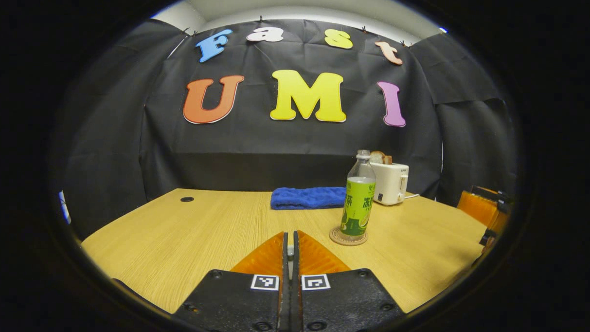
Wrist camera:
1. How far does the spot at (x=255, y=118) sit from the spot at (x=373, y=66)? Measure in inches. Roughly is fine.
about 30 in
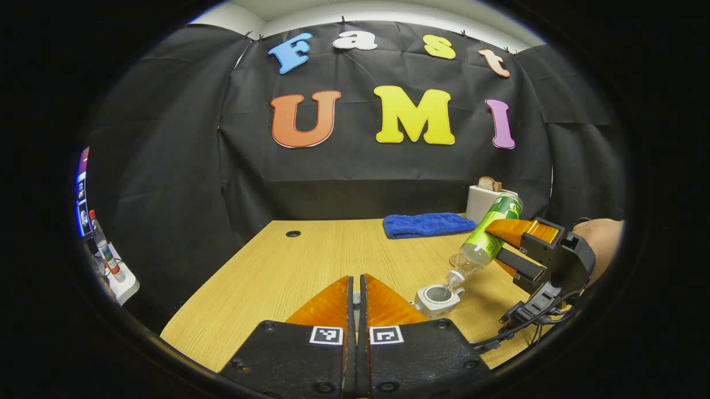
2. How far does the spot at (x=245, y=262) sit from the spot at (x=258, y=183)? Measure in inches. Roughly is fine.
about 17 in
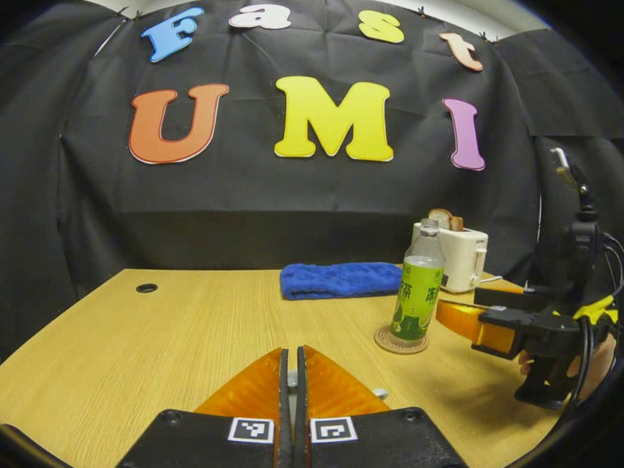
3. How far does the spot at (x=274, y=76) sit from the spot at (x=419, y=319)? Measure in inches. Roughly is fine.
about 29 in
